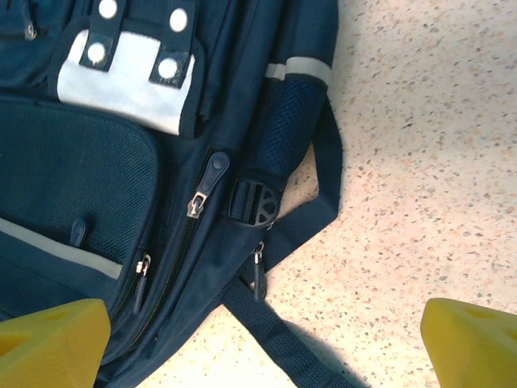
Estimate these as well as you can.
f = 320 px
From the point of view of a person staring straight into this camera, is the bag @ column 151, row 145 toward their right or left? Answer: right
Would a gripper entering from the right border of the photo reach the bag @ column 151, row 145 sooner than one entering from the left border? Answer: no
